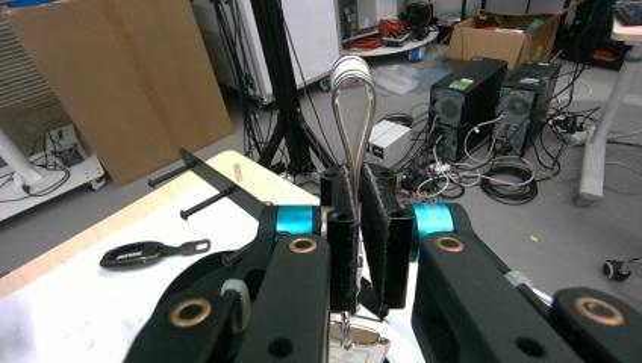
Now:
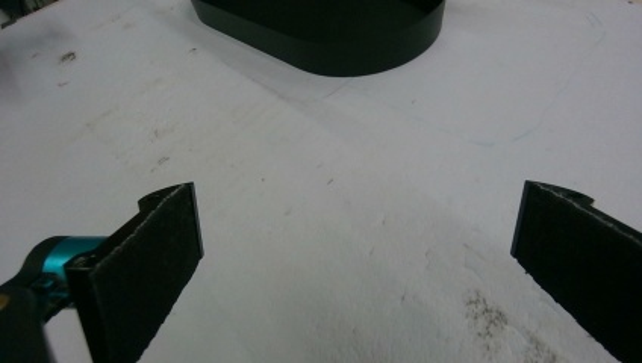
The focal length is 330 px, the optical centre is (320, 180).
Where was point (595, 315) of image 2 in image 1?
on the gripper
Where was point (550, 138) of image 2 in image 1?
out of view
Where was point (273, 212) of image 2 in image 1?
out of view
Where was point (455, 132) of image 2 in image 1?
out of view
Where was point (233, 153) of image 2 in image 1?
out of view
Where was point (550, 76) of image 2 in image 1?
out of view
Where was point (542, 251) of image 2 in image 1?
on the gripper
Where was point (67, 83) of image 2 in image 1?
out of view
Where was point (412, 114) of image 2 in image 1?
out of view
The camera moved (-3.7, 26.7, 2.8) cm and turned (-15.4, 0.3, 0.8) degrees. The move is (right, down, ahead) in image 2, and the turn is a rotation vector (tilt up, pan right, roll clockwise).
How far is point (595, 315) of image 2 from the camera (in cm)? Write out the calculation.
Match in image 1: it moves with the camera, so can't triangulate
Depth ~ 7.1 cm
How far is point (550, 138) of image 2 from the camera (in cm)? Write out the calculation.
Match in image 1: out of view, so can't triangulate
Depth ~ 19.9 cm
